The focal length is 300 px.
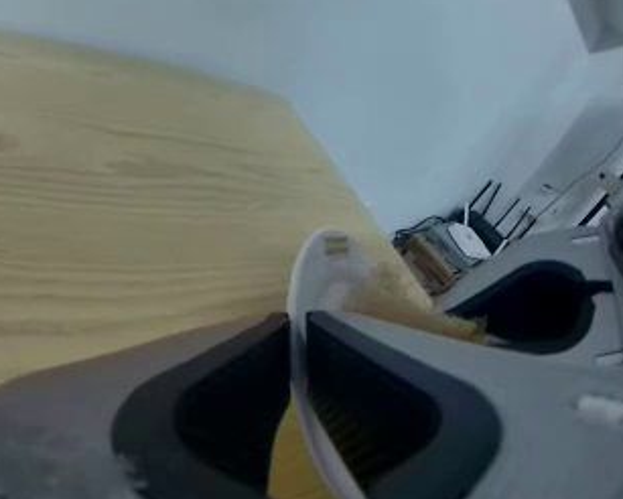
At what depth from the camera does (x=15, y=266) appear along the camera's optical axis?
13.0cm

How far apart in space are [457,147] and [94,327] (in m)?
0.940

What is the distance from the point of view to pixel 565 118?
1.032 m

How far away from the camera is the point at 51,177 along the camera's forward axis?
0.169 metres

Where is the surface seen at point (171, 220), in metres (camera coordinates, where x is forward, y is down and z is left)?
(0.207, -0.018, 0.100)

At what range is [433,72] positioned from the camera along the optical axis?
1.864 feet

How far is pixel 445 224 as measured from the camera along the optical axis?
110.7 centimetres

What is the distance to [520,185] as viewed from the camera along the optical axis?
126.0 cm

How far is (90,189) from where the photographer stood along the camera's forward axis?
0.601 feet

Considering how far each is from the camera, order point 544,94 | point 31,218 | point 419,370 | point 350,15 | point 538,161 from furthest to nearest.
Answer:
point 538,161 > point 544,94 > point 350,15 > point 31,218 > point 419,370

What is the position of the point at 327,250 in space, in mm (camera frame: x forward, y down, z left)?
(156, 1, -8)

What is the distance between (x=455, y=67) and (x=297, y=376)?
728 millimetres

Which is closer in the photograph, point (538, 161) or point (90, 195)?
point (90, 195)

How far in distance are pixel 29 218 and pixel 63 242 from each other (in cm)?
3.0

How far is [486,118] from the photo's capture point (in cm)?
78.1

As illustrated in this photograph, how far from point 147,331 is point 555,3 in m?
1.058

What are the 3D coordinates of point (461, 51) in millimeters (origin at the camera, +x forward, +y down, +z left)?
(550, -414, -348)

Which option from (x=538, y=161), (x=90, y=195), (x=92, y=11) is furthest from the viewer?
(x=538, y=161)

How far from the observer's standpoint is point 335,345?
0.100 meters

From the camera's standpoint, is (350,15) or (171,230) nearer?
(171,230)

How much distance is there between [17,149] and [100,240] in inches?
4.22

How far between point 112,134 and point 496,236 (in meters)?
1.323

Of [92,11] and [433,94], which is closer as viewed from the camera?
[92,11]
